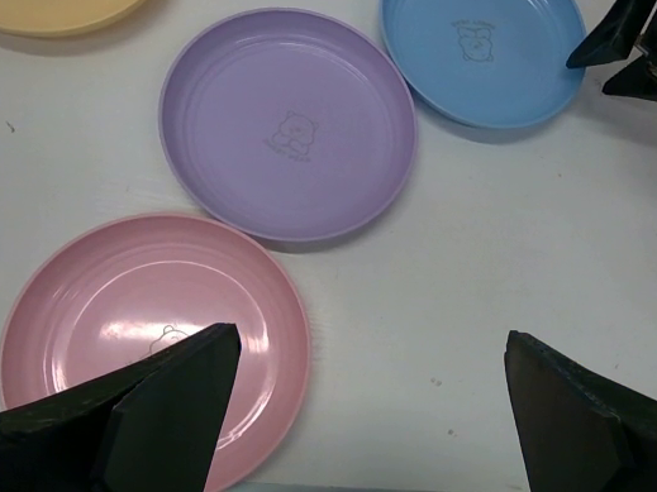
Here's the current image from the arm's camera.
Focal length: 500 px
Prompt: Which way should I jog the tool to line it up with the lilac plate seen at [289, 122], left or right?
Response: left

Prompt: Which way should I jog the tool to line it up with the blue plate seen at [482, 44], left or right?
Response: right

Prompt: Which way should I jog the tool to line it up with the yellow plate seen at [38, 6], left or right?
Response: left

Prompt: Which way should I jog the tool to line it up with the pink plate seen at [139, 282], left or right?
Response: left

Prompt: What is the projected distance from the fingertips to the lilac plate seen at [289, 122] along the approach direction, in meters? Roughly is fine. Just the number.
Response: 0.28

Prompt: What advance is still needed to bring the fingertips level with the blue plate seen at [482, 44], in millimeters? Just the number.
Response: 387

